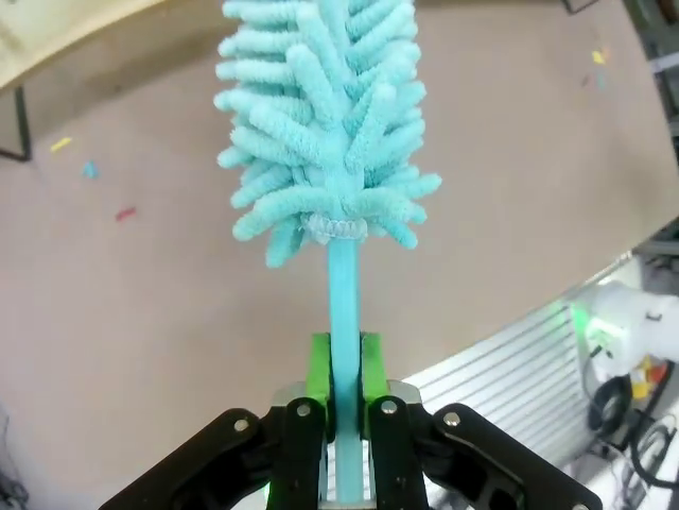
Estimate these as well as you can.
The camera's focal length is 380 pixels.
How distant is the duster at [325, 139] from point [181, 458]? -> ~3.7 inches.
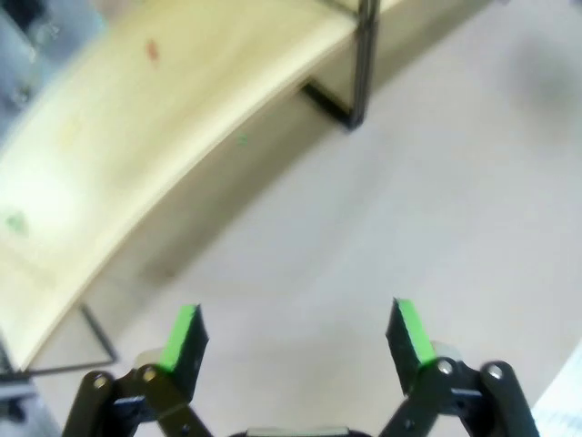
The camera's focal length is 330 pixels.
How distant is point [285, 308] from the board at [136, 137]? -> ~8.8 inches.
